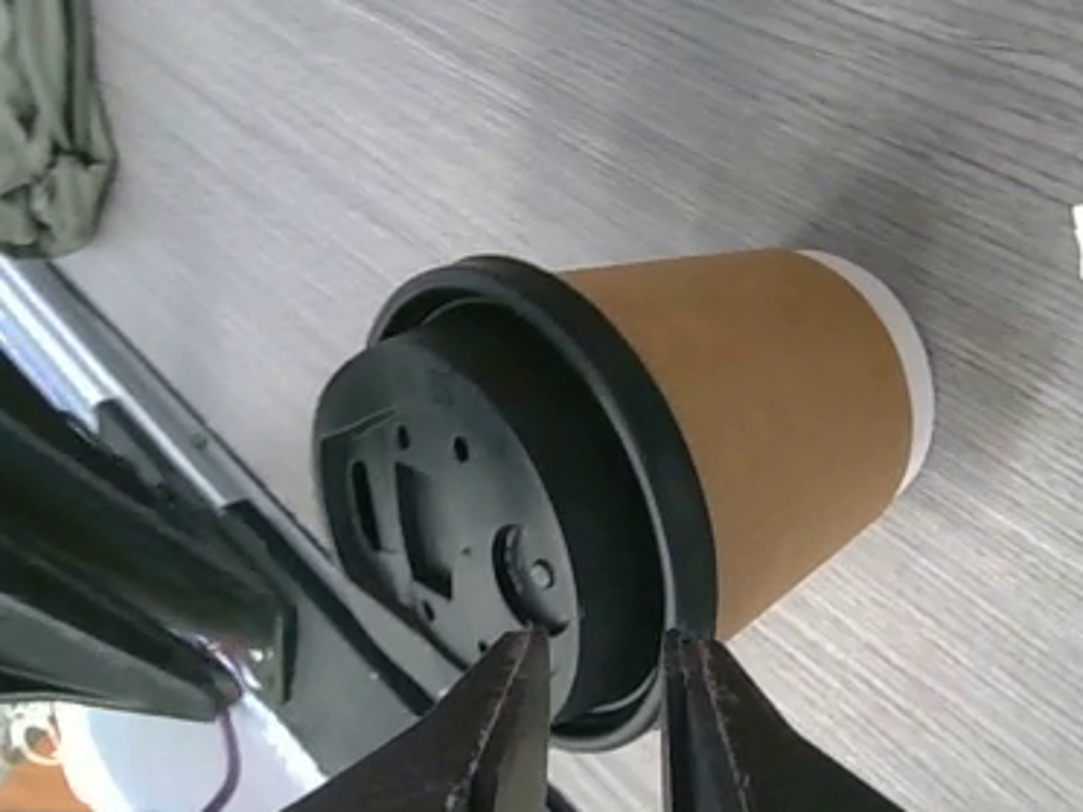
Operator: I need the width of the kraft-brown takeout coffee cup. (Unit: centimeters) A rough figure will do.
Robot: roughly 11 centimeters
